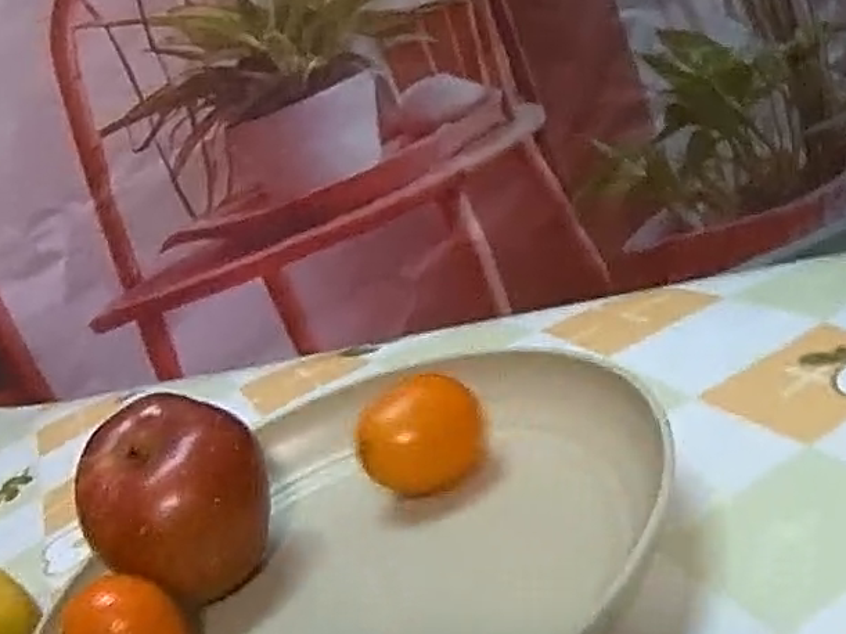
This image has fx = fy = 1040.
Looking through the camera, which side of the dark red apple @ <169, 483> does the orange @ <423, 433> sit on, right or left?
Right.
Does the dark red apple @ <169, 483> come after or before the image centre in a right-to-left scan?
After.
